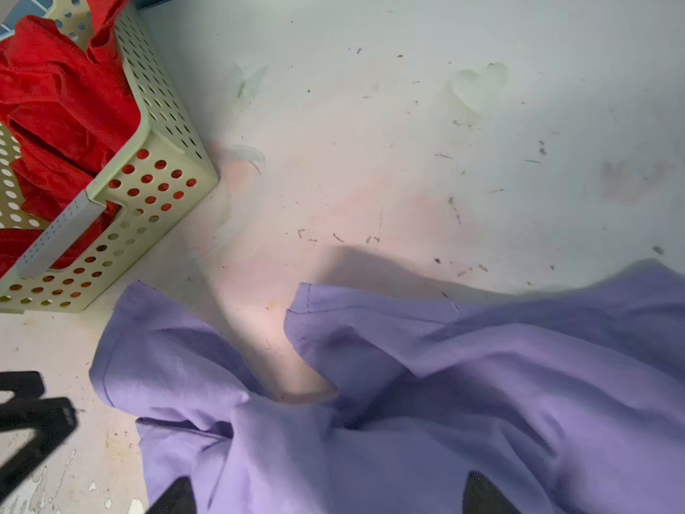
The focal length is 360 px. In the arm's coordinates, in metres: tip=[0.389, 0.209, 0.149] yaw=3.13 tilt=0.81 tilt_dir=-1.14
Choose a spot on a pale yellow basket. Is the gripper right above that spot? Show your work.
Pale yellow basket: at (157, 177)
Spot straight below the gripper: (383, 449)
Gap right in the image ~ -0.162 m
Gap up in the image ~ 0.163 m
Image right, in the arm's axes = (cos(yaw), sin(yaw)) = (cos(3.13), sin(3.13)) = (-1.000, 0.012)
Image up, in the arm's axes = (-sin(yaw), cos(yaw)) = (-0.012, -1.000)
Move = gap right * image right + gap up * image up = -0.162 * (-1.000, 0.012) + 0.163 * (-0.012, -1.000) = (0.160, -0.165) m
Target = tip + move = (0.389, 0.209) + (0.160, -0.165) = (0.549, 0.044) m
Length of the move = sqrt(0.160**2 + (-0.165)**2) = 0.230 m
Lined up (within 0.02 m)? 0.230 >= 0.02, so no
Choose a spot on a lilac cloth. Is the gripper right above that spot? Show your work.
Lilac cloth: at (612, 398)
Spot straight below the gripper: (383, 449)
Gap right in the image ~ 0.094 m
Gap up in the image ~ 0.020 m
Image right, in the arm's axes = (cos(yaw), sin(yaw)) = (cos(3.13), sin(3.13)) = (-1.000, 0.012)
Image up, in the arm's axes = (-sin(yaw), cos(yaw)) = (-0.012, -1.000)
Move = gap right * image right + gap up * image up = 0.094 * (-1.000, 0.012) + 0.020 * (-0.012, -1.000) = (-0.094, -0.019) m
Target = tip + move = (0.389, 0.209) + (-0.094, -0.019) = (0.295, 0.190) m
Length of the move = sqrt((-0.094)**2 + (-0.019)**2) = 0.096 m
Lined up (within 0.02 m)? 0.096 >= 0.02, so no
